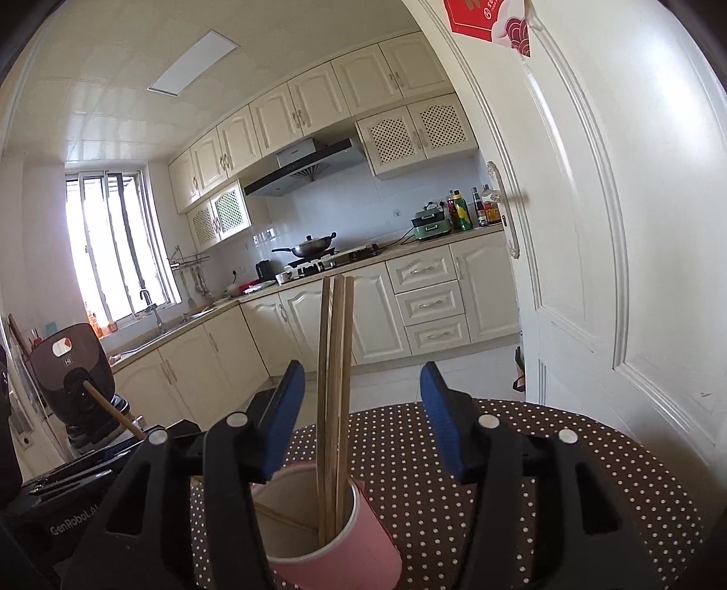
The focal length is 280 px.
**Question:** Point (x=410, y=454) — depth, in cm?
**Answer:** ~27.0 centimetres.

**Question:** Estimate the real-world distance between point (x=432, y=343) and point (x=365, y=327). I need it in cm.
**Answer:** ~45.2 centimetres.

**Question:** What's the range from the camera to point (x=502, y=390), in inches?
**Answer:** ~49.8 inches.

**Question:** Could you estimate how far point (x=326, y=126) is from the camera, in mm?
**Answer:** ~1657 millimetres.

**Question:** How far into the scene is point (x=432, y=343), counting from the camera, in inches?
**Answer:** ~69.5 inches.

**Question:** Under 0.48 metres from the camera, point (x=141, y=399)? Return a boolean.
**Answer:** False

